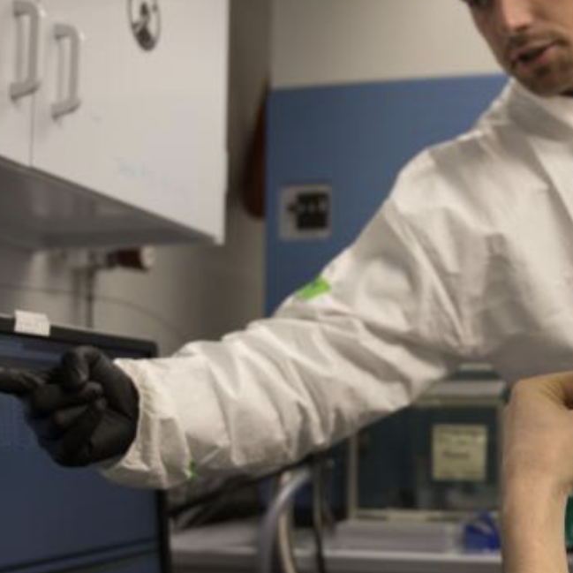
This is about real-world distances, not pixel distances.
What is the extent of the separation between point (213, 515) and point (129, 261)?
0.53 m

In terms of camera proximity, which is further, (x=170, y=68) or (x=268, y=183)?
(x=268, y=183)

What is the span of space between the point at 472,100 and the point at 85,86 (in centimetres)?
111

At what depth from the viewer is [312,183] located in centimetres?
236

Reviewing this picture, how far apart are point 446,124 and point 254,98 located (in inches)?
38.7

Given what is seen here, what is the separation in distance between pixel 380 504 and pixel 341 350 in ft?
2.59

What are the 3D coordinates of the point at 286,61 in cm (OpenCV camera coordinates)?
(0, -51, 245)

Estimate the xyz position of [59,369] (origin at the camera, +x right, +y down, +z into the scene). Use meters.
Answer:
(-0.21, 0.08, 1.02)

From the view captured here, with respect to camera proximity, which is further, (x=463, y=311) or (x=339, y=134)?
(x=339, y=134)

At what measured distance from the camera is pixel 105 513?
1307 mm

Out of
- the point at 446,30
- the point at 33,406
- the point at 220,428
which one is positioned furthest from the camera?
the point at 446,30

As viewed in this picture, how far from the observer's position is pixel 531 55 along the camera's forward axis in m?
1.47

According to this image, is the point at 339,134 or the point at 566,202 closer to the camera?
the point at 566,202

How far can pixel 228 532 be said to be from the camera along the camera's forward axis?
6.53ft

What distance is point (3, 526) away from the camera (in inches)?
43.2

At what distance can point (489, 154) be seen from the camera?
1.55m

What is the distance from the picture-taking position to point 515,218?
4.82 ft

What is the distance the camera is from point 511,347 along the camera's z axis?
1471 mm

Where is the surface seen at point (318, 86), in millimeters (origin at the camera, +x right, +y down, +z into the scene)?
(71, -446, 2403)

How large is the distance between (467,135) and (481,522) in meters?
0.68

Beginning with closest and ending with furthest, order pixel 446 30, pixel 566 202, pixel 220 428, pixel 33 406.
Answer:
pixel 33 406
pixel 220 428
pixel 566 202
pixel 446 30

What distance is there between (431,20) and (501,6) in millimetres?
928

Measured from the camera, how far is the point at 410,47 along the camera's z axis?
7.80 ft
